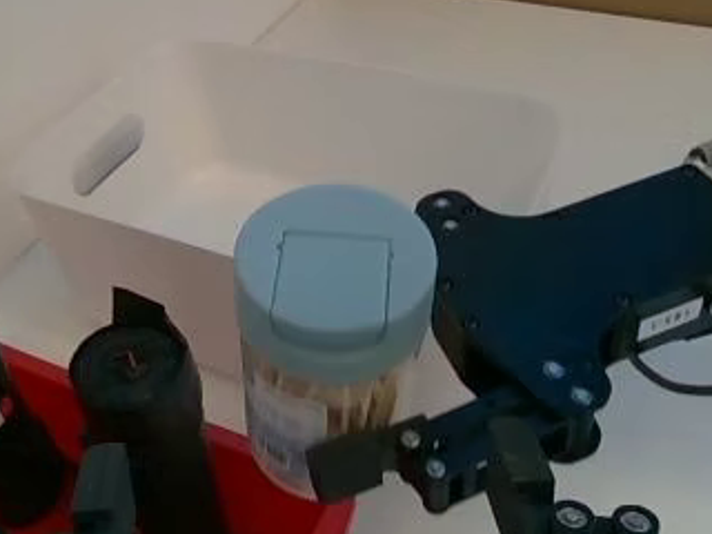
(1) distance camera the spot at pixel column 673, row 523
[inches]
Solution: 18.3in.
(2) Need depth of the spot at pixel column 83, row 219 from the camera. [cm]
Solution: 47.8cm.
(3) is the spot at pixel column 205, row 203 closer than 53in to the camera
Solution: Yes.
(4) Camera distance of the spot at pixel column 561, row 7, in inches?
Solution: 34.2in.
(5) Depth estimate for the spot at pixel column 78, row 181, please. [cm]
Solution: 56.5cm.
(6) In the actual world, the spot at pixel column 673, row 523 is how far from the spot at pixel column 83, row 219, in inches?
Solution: 13.5in.
